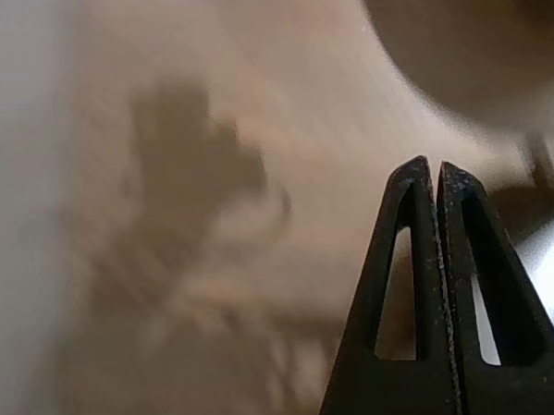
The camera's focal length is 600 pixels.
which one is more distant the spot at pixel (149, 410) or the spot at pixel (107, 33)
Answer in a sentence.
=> Between the spot at pixel (149, 410) and the spot at pixel (107, 33), the more distant from the lens is the spot at pixel (149, 410).
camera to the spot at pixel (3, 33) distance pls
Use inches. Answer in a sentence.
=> From the viewpoint of this photo, the spot at pixel (3, 33) is 28.4 in away.
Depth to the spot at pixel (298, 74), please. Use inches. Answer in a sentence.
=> The spot at pixel (298, 74) is at a depth of 29.9 in.
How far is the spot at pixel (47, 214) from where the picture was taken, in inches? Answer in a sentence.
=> The range from the camera to the spot at pixel (47, 214) is 32.9 in.
